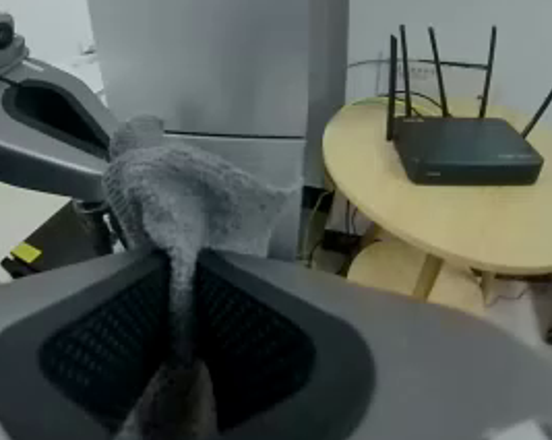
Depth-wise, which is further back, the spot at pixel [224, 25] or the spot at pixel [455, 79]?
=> the spot at pixel [455, 79]
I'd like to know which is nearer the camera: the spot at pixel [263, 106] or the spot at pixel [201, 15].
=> the spot at pixel [201, 15]
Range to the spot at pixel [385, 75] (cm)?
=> 86.2 cm
